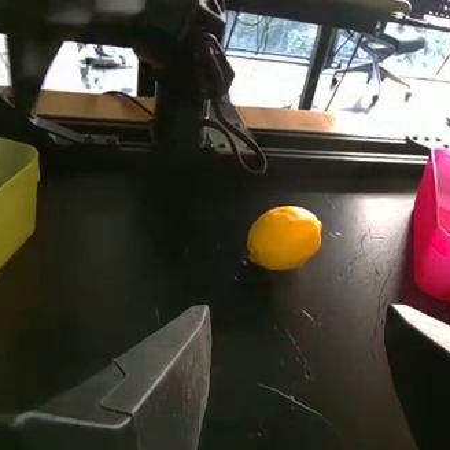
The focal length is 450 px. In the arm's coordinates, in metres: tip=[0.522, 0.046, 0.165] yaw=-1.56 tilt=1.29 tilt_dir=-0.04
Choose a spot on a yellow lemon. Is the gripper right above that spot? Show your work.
Yellow lemon: pixel (286, 231)
Going straight down, the gripper lands: below the image
Offset right in the image ≈ 0.026 m
Offset up in the image ≈ 0.211 m
Image right, in the arm's axes = (cos(yaw), sin(yaw)) = (cos(-1.56), sin(-1.56)) = (0.011, -1.000)
Image up, in the arm's axes = (-sin(yaw), cos(yaw)) = (1.000, 0.011)
Move = offset right × image right + offset up × image up = 0.026 × (0.011, -1.000) + 0.211 × (1.000, 0.011) = (0.211, -0.024) m
Target = tip + move = (0.522, 0.046) + (0.211, -0.024) = (0.733, 0.022) m
Distance to move = √(0.211² + (-0.024)²) = 0.212 m
Lined up (within 0.02 m)? 0.212 ≥ 0.02, so no
